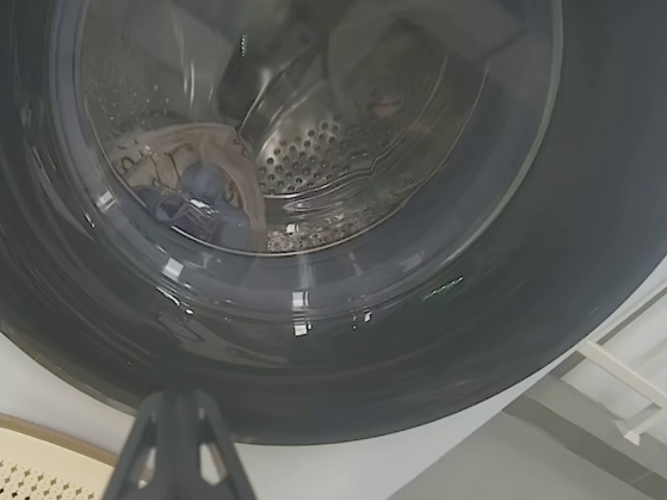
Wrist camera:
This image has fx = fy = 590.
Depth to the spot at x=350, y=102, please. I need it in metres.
0.391 metres

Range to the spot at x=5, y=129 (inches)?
12.3 inches

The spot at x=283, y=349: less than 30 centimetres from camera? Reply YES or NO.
NO

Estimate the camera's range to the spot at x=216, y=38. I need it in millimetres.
358 millimetres

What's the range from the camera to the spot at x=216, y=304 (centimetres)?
40.5 centimetres

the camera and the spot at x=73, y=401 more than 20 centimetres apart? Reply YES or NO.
YES

